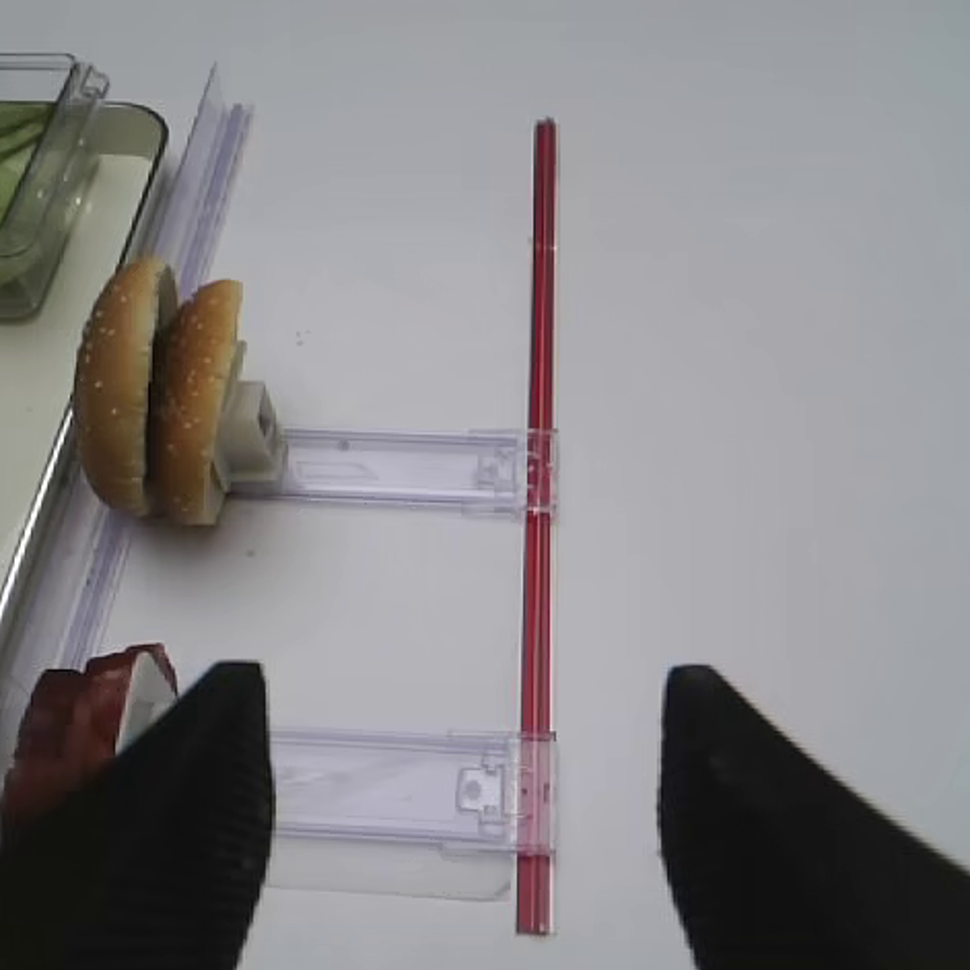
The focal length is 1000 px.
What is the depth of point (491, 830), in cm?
32.4
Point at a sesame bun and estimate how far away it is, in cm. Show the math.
Location: (139, 299)
Edge pixels: (105, 502), (135, 263)
Span in pixels = √((135 − 105)² + (502 − 263)²) = 241 px
True span ≈ 8.2 cm
Distance from the camera = focal length × true span / span in pixels = 1000 × 8.2 / 241 = 34.0 cm
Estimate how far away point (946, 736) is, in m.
0.342
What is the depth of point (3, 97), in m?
0.493
